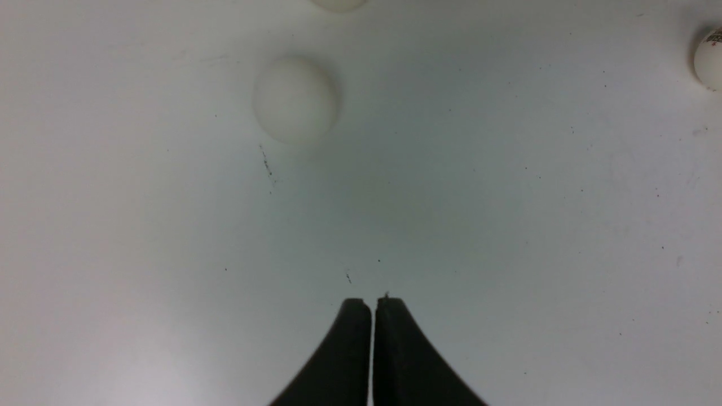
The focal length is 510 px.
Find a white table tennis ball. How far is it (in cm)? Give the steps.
Pixel: (294, 93)
Edges: (264, 71), (325, 132)
Size in the image = √((325 − 264)² + (132 − 71)²) = 86 px
True size ≈ 4.3 cm
Depth = focal length × true size / size in the image = 510 × 4.3 / 86 = 25.5 cm
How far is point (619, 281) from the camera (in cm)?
29.3
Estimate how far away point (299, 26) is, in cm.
26.4
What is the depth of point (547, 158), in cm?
29.0
